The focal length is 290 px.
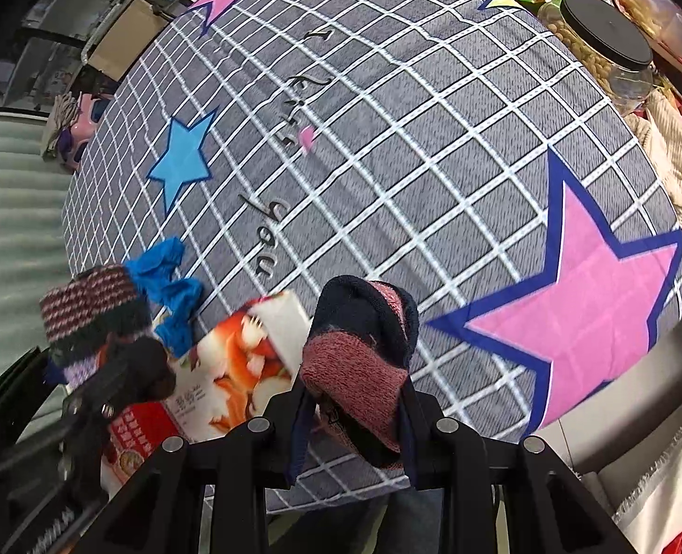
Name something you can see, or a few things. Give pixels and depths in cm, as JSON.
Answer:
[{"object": "folded sock", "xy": [360, 351], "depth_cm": 9.4}, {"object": "printed food carton", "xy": [238, 360], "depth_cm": 17.3}, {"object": "pink star", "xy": [585, 304], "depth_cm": 14.8}, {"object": "gloves", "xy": [168, 285], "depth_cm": 23.8}]

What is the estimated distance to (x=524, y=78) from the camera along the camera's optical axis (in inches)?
5.99

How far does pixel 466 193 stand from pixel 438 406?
14.8cm

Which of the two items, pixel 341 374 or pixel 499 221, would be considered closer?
pixel 341 374

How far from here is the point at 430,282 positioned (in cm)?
19.0

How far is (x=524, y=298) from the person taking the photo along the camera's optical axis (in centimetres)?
16.6

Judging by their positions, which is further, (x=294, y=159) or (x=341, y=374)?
(x=294, y=159)

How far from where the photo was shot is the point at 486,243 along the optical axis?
17.6cm

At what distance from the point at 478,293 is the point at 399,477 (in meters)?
0.16

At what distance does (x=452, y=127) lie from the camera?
18.0cm

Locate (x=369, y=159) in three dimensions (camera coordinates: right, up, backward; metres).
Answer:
(0.020, 0.087, -0.202)

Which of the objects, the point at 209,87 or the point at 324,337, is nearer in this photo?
the point at 324,337

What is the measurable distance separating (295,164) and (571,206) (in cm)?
21.3

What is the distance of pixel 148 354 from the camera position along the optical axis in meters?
0.10

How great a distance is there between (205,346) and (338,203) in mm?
142

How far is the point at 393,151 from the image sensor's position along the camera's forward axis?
0.640 feet

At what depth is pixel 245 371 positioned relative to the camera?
17.1 cm

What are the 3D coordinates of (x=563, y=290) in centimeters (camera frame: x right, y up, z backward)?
(15.2, -0.7, -15.5)
